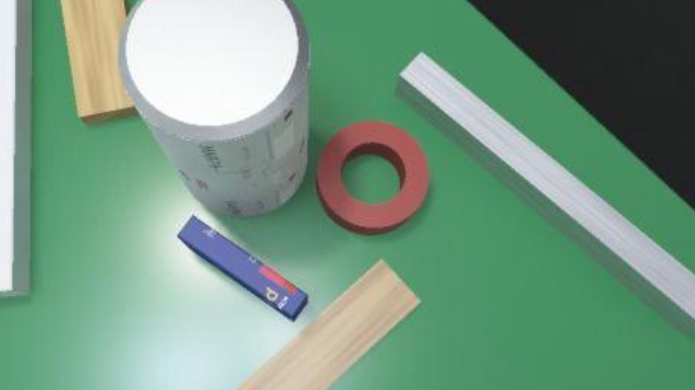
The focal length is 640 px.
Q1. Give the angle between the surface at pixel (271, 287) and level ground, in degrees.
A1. 1

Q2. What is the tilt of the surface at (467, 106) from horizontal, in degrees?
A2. 0

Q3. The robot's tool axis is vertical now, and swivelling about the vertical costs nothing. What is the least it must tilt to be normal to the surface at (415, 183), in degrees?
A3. 0

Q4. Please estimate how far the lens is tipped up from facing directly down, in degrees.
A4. 16

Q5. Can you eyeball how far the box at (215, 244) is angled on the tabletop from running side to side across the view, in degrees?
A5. 34

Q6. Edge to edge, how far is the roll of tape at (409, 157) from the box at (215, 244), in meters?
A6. 0.041

